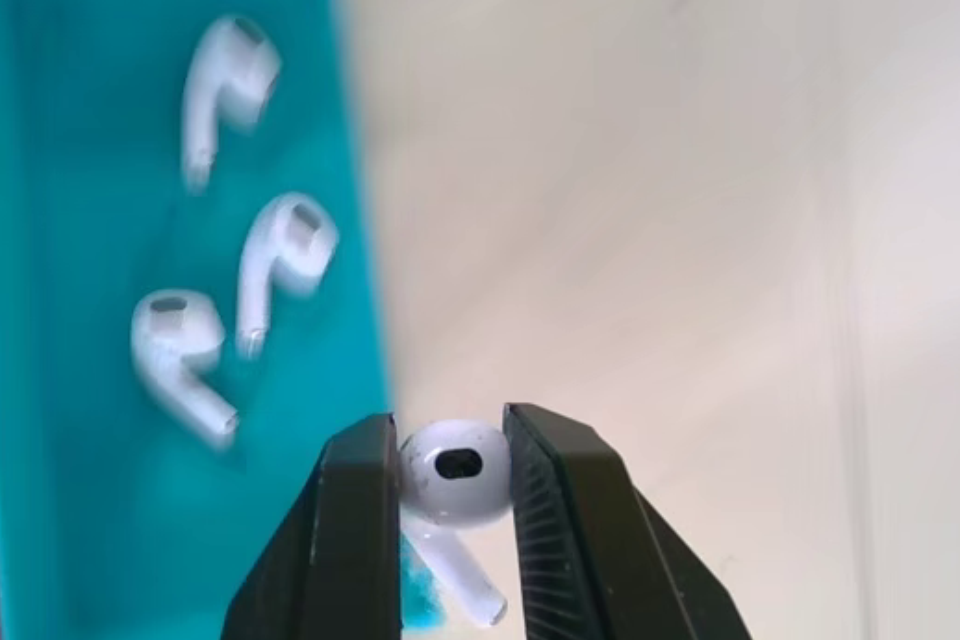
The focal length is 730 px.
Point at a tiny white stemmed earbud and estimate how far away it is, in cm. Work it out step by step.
Position in the image: (236, 60)
Endpoints: (183, 172), (256, 26)
Size in pixels = √((256 − 183)² + (172 − 26)²) = 163 px
True size ≈ 4.3 cm
Distance from the camera = focal length × true size ÷ size in pixels = 730 × 4.3 ÷ 163 = 19.3 cm
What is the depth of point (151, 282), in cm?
19.0
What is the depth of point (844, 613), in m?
0.226
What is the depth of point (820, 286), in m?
0.242
